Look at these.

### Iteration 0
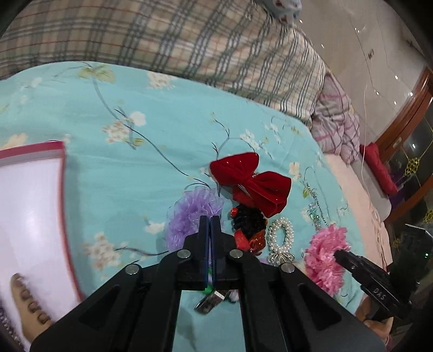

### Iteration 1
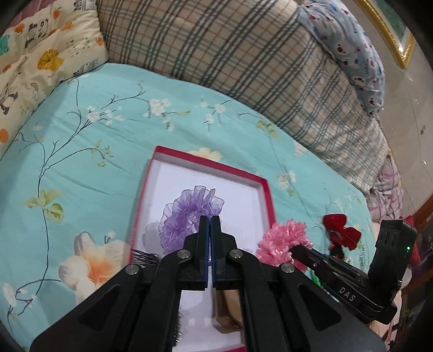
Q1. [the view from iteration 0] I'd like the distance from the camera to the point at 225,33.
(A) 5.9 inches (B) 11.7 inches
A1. B

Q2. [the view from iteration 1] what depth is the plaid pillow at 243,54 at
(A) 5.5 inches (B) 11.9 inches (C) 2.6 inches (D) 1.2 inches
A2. B

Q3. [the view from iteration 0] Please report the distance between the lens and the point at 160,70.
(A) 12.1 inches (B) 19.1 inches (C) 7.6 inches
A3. A

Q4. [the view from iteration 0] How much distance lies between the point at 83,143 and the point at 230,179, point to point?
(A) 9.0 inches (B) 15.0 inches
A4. A

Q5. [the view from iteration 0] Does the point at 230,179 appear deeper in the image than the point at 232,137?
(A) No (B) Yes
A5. A

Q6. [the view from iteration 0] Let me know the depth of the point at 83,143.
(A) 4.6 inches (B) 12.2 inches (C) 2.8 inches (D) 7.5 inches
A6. D

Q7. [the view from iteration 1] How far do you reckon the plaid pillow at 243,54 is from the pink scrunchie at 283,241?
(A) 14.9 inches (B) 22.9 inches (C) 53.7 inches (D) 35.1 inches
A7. A

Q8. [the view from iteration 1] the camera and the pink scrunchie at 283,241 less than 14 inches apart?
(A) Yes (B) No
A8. A

